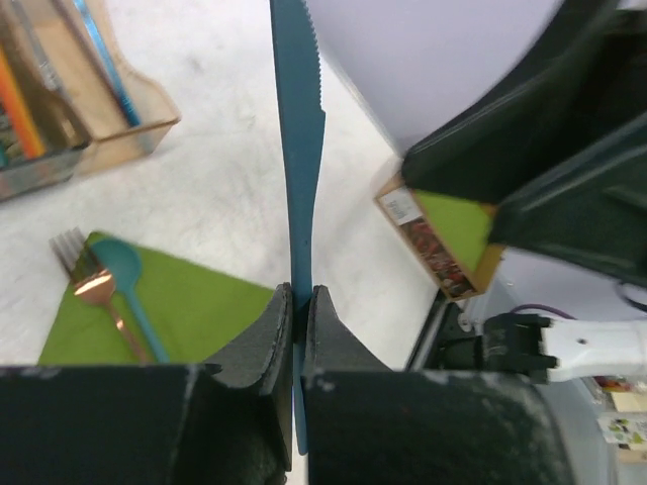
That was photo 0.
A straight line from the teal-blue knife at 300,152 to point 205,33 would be 470 millimetres long.
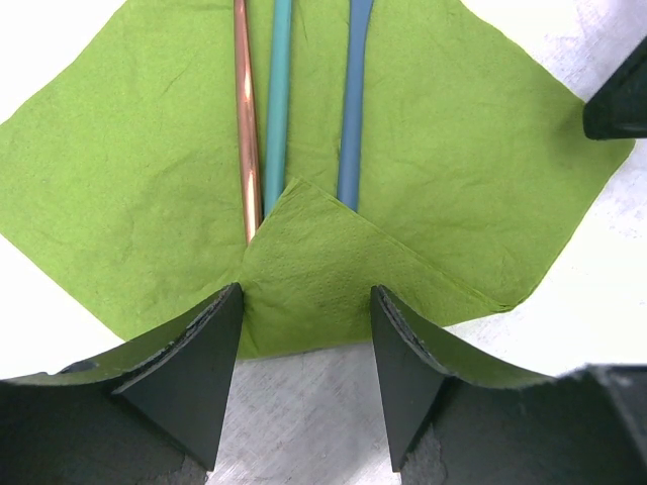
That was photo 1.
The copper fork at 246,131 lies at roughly 156 millimetres from the camera.
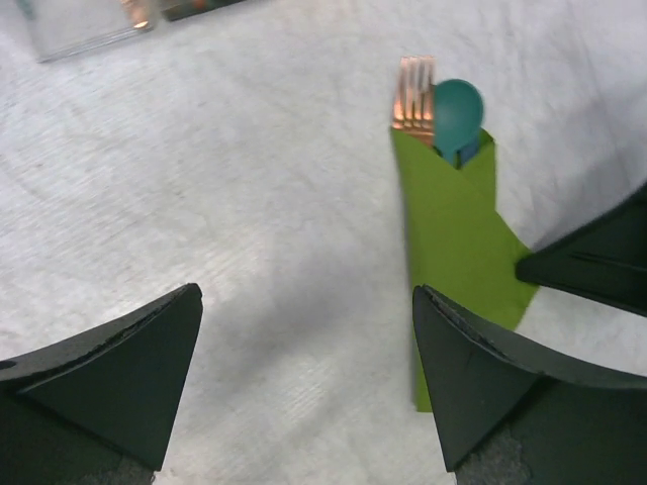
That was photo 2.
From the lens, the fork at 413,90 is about 265 millimetres away.
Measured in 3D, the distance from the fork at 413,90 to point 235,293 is 177 millimetres.
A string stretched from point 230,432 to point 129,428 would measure 150 millimetres.
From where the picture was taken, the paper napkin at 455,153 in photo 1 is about 167 millimetres away.
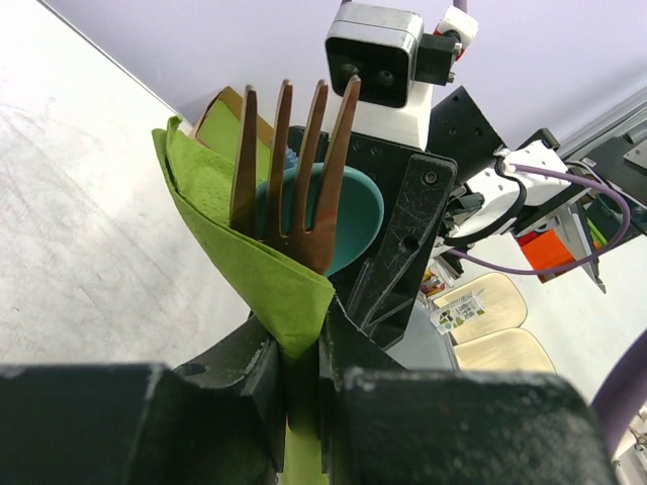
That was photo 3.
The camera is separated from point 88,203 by 396 millimetres.
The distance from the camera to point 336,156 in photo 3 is 111 millimetres.
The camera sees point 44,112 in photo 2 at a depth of 234 millimetres.
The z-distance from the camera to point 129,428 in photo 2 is 95 millimetres.
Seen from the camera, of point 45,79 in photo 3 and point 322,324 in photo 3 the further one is point 45,79 in photo 3.
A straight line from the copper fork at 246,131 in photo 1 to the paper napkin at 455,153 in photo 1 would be 87 millimetres long.
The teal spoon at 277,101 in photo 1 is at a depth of 157 millimetres.
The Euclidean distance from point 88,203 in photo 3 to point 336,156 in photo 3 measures 371 millimetres.
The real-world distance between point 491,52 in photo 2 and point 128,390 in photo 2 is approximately 314 millimetres.
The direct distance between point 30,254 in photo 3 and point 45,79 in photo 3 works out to 240 millimetres.
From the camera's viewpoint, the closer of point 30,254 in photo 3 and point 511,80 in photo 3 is point 30,254 in photo 3.
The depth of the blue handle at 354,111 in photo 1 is 161 millimetres.
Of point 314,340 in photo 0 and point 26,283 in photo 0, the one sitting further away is point 26,283 in photo 0.
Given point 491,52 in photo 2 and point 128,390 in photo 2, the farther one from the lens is point 491,52 in photo 2.
